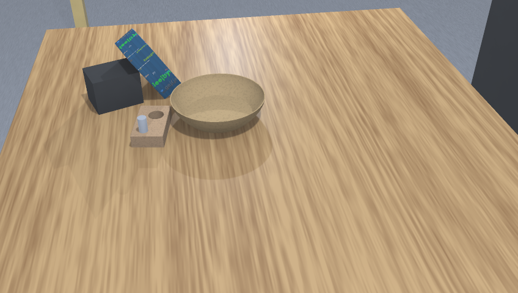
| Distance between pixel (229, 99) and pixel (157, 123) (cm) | 10.7 |
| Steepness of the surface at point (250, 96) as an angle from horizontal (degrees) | 51 |
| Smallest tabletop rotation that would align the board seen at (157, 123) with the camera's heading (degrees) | 1 |
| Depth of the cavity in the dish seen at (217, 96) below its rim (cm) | 2.3 |
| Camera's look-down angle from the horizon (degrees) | 36 |
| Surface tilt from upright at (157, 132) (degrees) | 89 |
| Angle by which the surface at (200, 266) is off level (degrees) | 0 |
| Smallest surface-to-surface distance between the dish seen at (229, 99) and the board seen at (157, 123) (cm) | 0.4 |
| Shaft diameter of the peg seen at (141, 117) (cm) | 1.0 |
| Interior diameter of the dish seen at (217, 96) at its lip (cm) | 11.0 |
